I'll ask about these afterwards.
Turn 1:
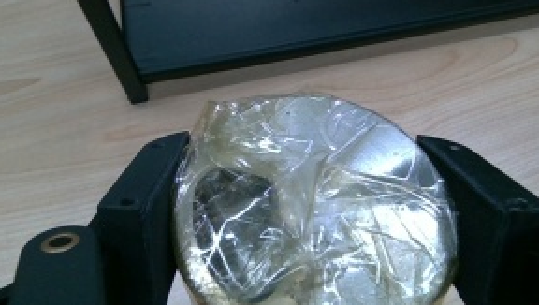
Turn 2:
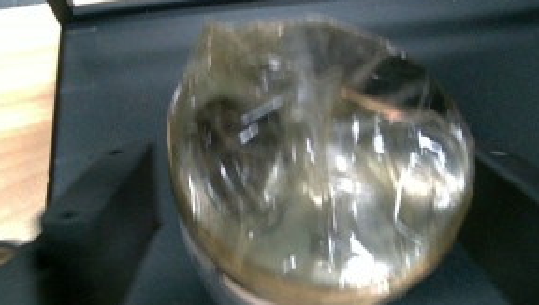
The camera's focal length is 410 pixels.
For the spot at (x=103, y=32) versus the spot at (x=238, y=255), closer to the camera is the spot at (x=238, y=255).
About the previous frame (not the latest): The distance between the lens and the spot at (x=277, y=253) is 72 mm.
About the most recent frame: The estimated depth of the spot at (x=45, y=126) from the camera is 205 mm.
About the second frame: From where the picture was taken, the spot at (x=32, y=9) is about 241 mm away.
